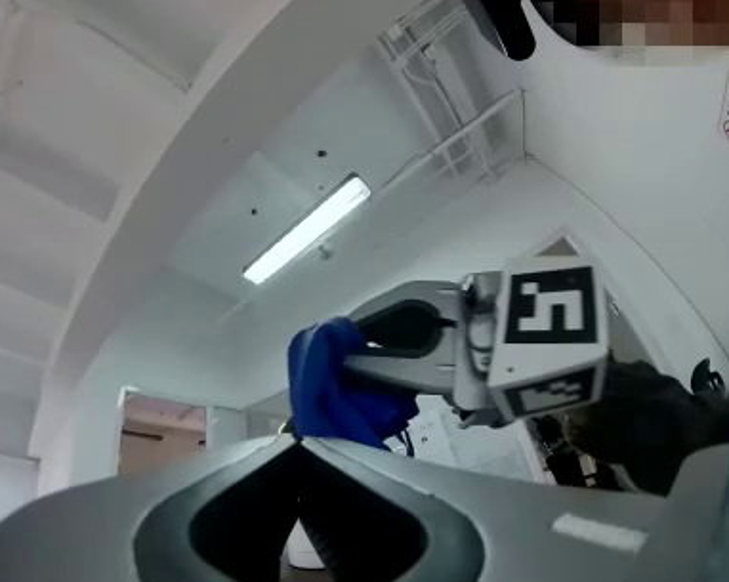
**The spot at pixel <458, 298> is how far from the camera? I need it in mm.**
234

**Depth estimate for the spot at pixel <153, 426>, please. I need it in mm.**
2910

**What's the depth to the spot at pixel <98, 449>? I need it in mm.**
1546

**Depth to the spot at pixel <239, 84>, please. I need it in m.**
0.594

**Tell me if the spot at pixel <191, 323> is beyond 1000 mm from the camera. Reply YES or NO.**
YES

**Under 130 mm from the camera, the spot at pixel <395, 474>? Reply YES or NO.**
YES

